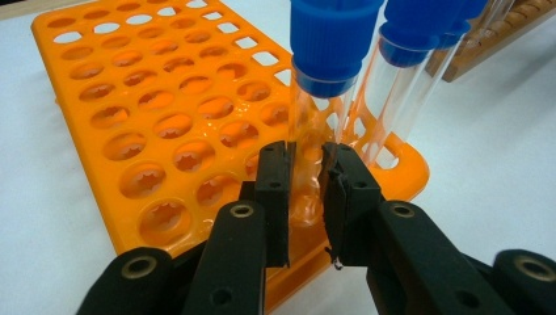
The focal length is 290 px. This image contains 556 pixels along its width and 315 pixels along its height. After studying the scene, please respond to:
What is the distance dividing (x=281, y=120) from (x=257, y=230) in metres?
0.08

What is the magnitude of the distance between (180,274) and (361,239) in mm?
47

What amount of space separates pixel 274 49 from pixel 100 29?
12.3 cm

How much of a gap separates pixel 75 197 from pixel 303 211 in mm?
145

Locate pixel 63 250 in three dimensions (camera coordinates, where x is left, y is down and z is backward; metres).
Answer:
(0.110, 0.047, -0.145)

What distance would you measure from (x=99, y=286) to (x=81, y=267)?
0.365 ft

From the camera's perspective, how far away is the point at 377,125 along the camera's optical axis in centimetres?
9.1

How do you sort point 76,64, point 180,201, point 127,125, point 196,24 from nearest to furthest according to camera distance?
point 180,201 → point 127,125 → point 76,64 → point 196,24

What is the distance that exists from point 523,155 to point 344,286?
0.16 meters

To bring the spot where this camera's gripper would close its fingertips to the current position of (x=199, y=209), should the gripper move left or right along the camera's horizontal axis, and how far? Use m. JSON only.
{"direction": "left", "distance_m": 0.039}

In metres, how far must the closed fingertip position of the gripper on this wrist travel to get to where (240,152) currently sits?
0.03

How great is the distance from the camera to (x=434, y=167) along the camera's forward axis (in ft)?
0.60

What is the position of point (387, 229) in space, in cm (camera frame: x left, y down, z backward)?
(-2.5, 1.6, -6.6)

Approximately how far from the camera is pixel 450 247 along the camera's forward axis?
5.8 cm

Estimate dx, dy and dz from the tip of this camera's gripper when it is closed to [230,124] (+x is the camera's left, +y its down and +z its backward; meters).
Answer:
(0.033, -0.024, -0.023)

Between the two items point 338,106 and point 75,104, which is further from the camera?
point 75,104

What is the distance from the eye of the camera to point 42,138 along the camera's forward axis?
190 millimetres

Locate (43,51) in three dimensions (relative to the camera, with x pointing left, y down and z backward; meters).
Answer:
(0.142, -0.064, -0.171)

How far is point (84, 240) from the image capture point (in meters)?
0.15

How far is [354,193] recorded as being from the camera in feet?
0.24

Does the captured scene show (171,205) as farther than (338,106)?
Yes

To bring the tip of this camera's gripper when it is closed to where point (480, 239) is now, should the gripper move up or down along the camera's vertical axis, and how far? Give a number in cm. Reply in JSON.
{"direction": "down", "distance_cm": 3.7}

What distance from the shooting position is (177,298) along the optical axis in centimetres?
6.1

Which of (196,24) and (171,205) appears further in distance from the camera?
(196,24)

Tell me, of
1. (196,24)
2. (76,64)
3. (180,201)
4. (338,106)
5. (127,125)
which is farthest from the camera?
(196,24)

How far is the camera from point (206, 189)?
115mm

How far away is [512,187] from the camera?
0.575ft
